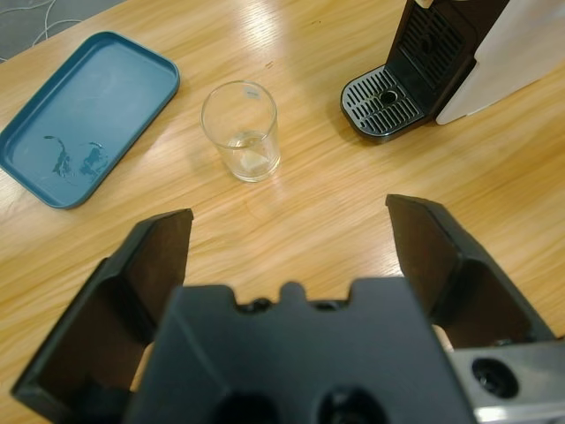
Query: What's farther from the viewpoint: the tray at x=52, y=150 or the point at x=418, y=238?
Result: The tray at x=52, y=150 sits farther back.
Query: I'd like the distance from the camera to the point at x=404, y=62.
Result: Estimated at 28.5 cm.
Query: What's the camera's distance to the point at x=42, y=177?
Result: Depth: 33.2 cm.
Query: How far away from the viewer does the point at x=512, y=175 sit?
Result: Roughly 30.3 cm.
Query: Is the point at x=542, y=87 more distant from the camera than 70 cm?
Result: No.
